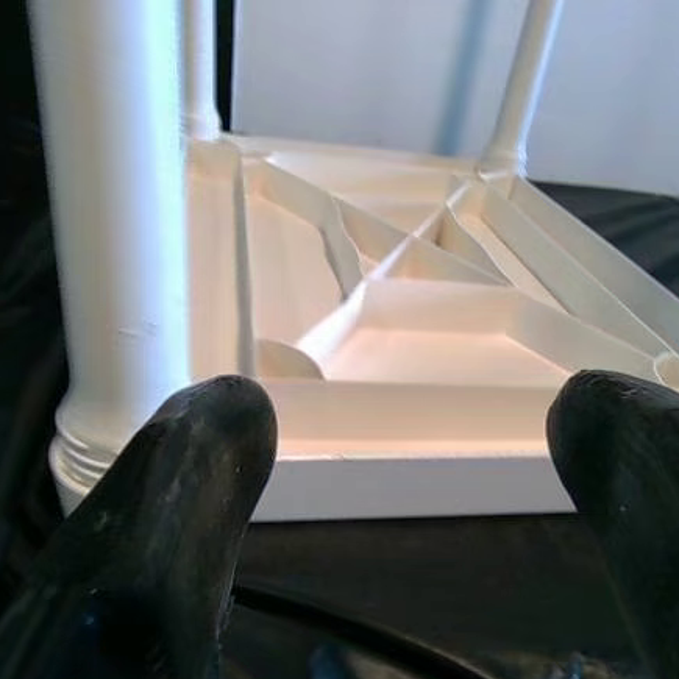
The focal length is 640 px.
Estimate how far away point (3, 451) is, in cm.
25.9
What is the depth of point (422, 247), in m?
0.460
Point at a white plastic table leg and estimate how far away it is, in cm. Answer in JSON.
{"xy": [108, 53], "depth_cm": 15.1}
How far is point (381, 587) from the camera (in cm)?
24.3
